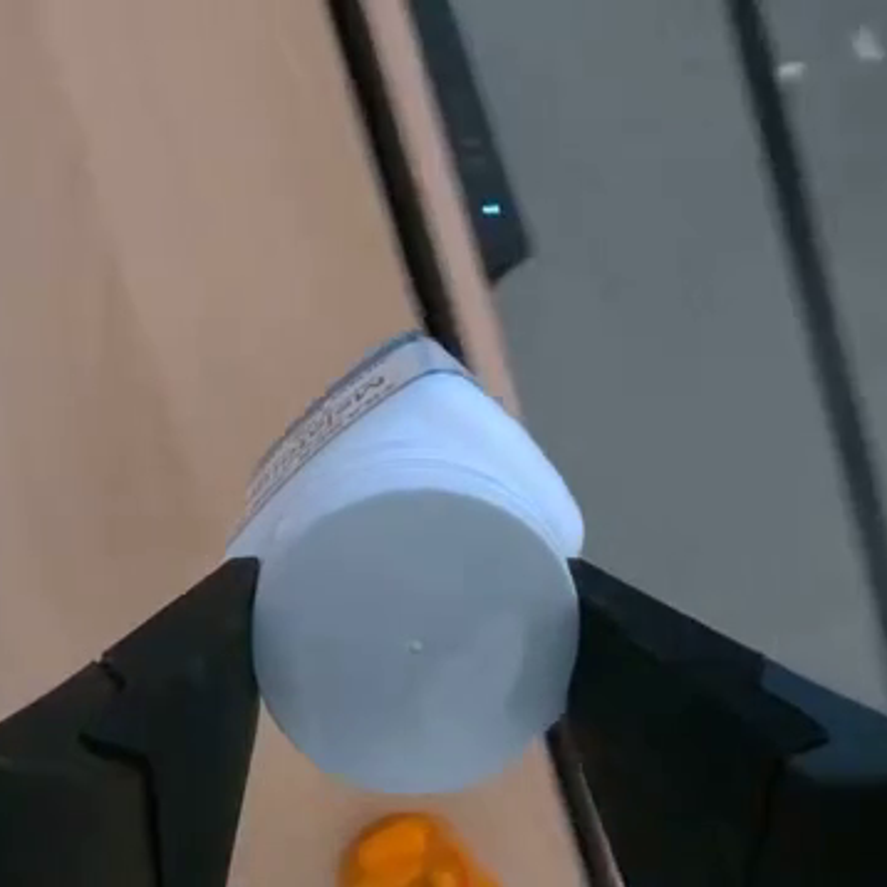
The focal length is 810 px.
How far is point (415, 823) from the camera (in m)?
0.219
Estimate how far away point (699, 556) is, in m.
1.252
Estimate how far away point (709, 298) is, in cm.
124.8
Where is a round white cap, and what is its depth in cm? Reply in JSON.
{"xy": [412, 623], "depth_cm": 8.9}
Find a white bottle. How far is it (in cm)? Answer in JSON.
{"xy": [412, 516], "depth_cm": 8.8}
